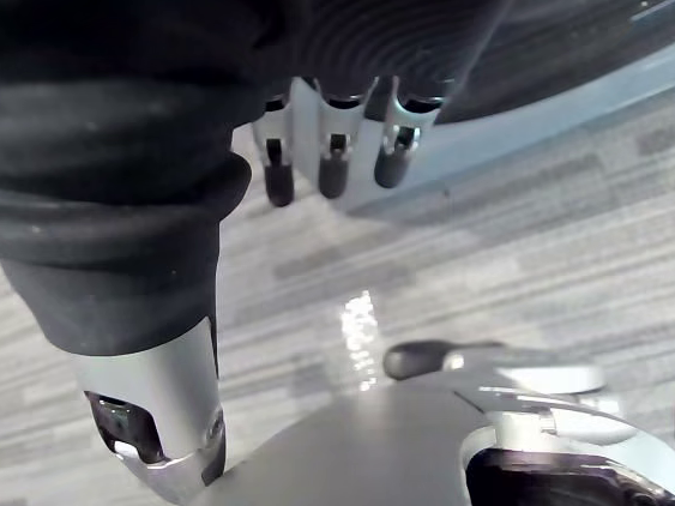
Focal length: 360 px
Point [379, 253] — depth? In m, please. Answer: Maybe 0.622 m.
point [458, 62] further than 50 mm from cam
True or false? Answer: True
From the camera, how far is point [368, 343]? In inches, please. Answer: 23.7 in or so.
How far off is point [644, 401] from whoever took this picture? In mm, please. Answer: Roughly 489 mm.
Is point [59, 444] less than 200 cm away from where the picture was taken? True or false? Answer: True
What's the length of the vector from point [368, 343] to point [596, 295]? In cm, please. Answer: approx 34.0 cm
